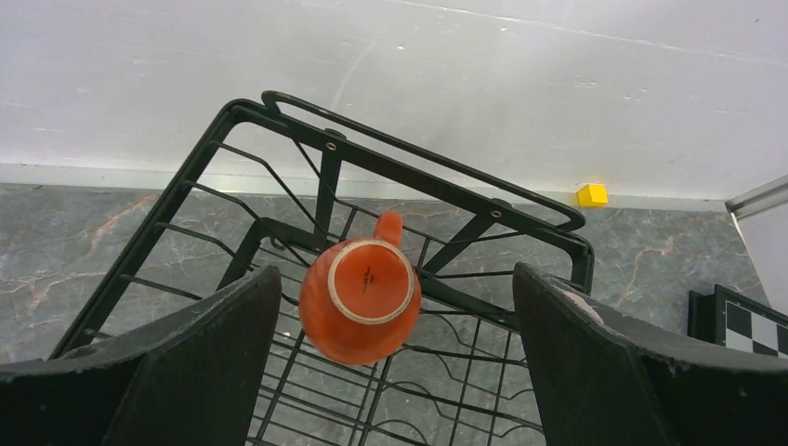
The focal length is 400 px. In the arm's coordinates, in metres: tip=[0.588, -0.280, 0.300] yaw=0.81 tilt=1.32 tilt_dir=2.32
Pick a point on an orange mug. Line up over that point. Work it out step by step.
Orange mug: at (360, 299)
Where the gripper would land: (381, 294)
Error right in the picture: about -0.009 m
Error up in the picture: about -0.003 m
Picture right, in the arm's axes = (cos(yaw), sin(yaw)) = (cos(0.81), sin(0.81)) = (0.689, 0.724)
Picture up, in the arm's axes = (-sin(yaw), cos(yaw)) = (-0.724, 0.689)
Move = error right * picture right + error up * picture up = -0.009 * (0.689, 0.724) + (-0.003) * (-0.724, 0.689) = (-0.004, -0.009) m
Goal = tip + move = (0.588, -0.280) + (-0.004, -0.009) = (0.584, -0.289) m
Distance to move = sqrt((-0.004)^2 + (-0.009)^2) = 0.010 m
Lined up before the move (within 0.02 m)? 0.010 < 0.02, so yes
